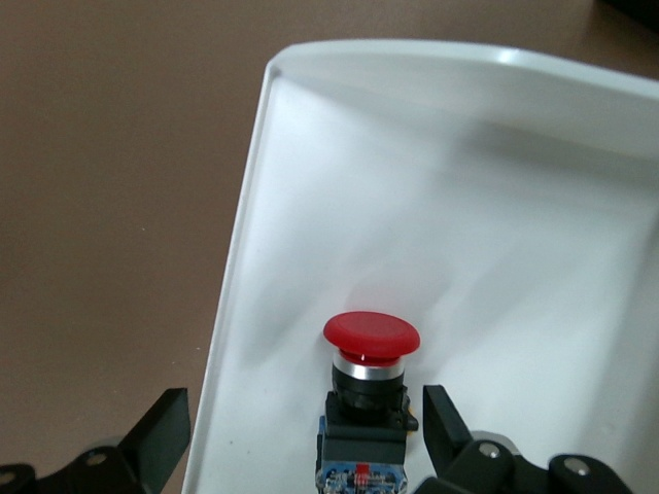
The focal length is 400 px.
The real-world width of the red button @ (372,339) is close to 4 cm.
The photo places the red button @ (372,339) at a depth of 15 cm.
